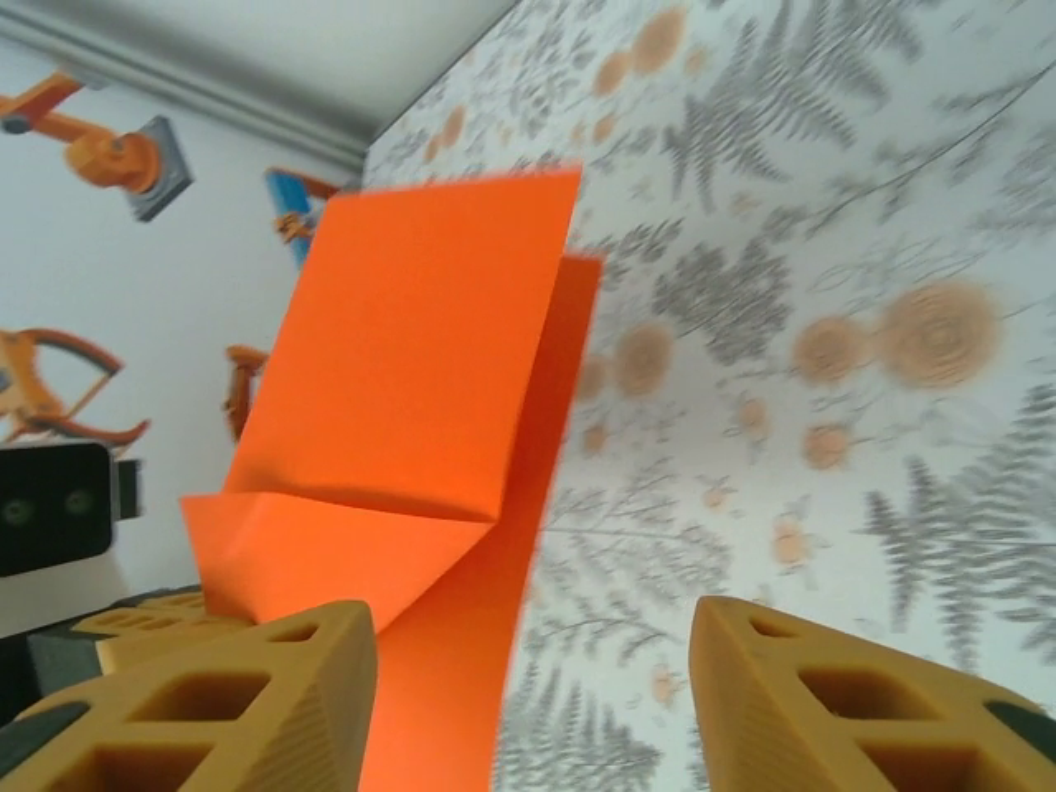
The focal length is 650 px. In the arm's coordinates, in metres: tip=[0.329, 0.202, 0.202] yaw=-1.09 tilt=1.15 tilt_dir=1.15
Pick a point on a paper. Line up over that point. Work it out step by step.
Paper: pixel (413, 348)
Going straight down, the gripper lands at: (1032, 623)
Offset right in the picture ≈ -0.072 m
Offset up in the picture ≈ 0.072 m
Picture right, in the arm's axes = (cos(yaw), sin(yaw)) = (cos(-1.09), sin(-1.09)) = (0.462, -0.887)
Picture up, in the arm's axes = (-sin(yaw), cos(yaw)) = (0.887, 0.462)
Move = offset right * picture right + offset up * picture up = -0.072 * (0.462, -0.887) + 0.072 * (0.887, 0.462) = (0.031, 0.097) m
Target = tip + move = (0.329, 0.202) + (0.031, 0.097) = (0.360, 0.299) m
Distance to move = sqrt(0.031^2 + 0.097^2) = 0.102 m
Lined up already (within 0.02 m)? 0.102 >= 0.02, so no
